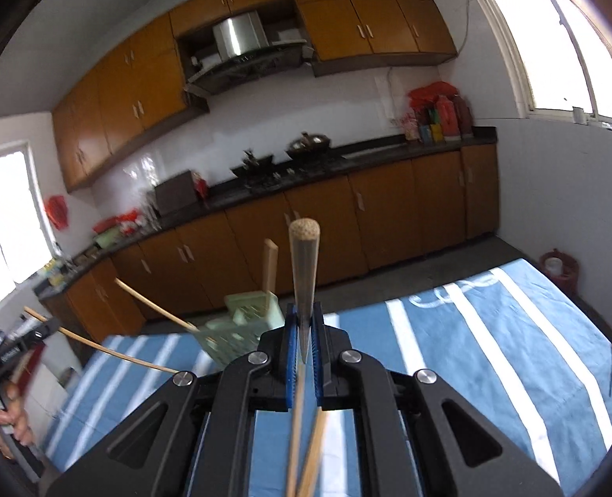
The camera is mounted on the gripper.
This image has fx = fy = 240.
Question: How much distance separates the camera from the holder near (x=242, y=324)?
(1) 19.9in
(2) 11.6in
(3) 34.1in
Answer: (2)

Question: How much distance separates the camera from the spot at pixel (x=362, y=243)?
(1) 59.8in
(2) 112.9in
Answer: (1)

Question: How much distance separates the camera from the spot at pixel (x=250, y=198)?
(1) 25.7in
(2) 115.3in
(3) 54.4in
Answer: (3)

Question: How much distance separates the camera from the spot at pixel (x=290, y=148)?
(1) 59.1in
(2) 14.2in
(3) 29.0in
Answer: (1)

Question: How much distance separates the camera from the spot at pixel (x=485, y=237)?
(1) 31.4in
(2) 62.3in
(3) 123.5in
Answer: (2)

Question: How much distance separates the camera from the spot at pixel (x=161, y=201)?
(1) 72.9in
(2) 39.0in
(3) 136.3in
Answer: (1)

